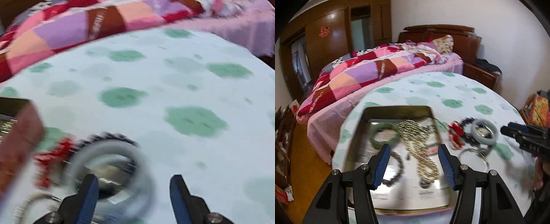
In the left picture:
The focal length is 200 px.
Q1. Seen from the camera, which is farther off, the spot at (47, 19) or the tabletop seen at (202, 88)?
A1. the spot at (47, 19)

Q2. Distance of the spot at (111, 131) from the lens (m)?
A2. 0.230 metres

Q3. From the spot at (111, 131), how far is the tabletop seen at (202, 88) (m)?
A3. 0.134 metres

